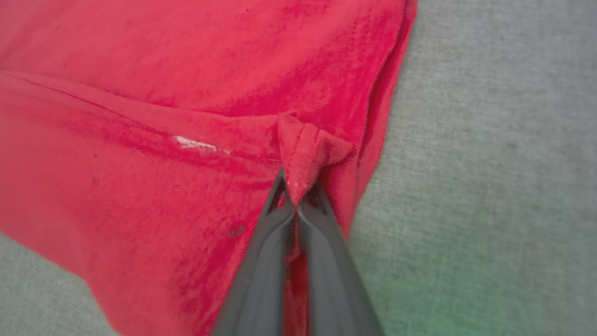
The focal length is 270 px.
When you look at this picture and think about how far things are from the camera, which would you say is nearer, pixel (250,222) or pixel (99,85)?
pixel (250,222)
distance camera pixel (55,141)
0.139 metres
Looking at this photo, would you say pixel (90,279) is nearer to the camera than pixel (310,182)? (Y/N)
N
